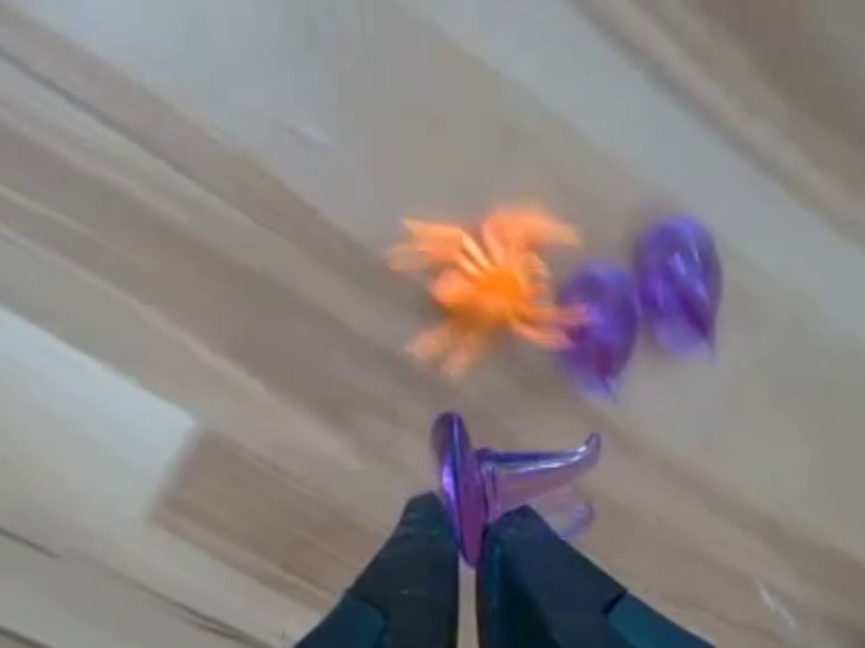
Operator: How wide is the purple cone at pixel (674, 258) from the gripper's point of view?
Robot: 1.4 cm.
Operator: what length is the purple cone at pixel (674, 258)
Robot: 2.5 cm.
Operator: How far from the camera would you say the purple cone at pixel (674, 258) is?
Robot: 12.7 cm.
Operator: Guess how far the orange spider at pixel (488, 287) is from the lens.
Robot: 13.0 cm.
